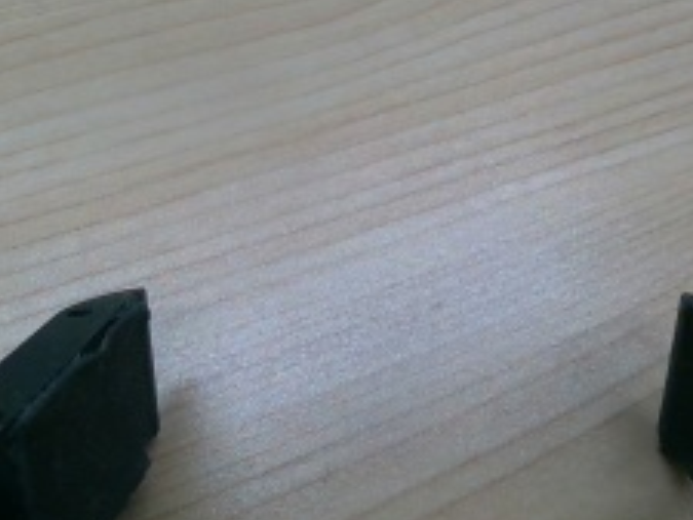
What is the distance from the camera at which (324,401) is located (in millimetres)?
104

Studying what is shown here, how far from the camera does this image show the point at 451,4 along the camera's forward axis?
0.502 feet

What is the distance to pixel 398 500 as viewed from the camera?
96 millimetres

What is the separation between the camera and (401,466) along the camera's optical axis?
0.325 ft

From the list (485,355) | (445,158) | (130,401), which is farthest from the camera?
(445,158)

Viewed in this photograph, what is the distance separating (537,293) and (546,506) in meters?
0.035

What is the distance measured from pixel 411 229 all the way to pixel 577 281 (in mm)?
30

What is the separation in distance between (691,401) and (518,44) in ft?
0.296

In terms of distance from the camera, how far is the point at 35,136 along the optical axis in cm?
13.2

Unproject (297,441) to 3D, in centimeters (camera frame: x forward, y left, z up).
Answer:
(10.1, 0.8, -2.8)

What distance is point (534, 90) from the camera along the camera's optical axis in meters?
0.139

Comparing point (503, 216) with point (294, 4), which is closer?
point (503, 216)

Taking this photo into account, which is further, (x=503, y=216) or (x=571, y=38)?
(x=571, y=38)

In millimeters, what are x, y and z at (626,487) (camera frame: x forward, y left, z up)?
(97, -42, -34)

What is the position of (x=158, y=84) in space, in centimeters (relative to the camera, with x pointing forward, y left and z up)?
(13.9, 3.9, 3.6)

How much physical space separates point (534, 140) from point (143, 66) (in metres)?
0.082

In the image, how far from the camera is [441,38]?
0.147m

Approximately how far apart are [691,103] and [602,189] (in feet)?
0.104

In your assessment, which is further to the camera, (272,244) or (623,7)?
(623,7)

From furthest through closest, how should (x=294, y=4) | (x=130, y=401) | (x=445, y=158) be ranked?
1. (x=294, y=4)
2. (x=445, y=158)
3. (x=130, y=401)

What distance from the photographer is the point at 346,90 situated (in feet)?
0.455

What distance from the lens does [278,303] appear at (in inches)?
4.45

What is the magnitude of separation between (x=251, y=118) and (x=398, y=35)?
0.128 feet
